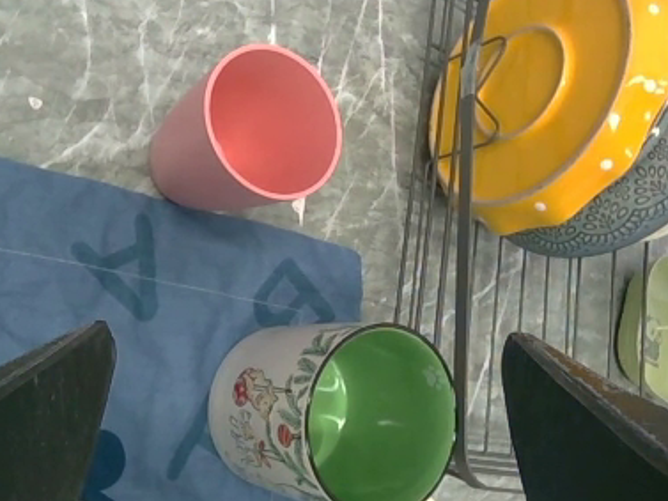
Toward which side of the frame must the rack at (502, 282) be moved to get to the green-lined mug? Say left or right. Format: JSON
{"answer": "left"}
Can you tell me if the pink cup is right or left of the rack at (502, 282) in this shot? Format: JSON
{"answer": "left"}
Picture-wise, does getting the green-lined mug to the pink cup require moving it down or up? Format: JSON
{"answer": "up"}
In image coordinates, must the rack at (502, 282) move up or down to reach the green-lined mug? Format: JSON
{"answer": "down"}
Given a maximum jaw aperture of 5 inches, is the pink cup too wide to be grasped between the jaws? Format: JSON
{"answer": false}
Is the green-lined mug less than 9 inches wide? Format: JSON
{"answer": true}
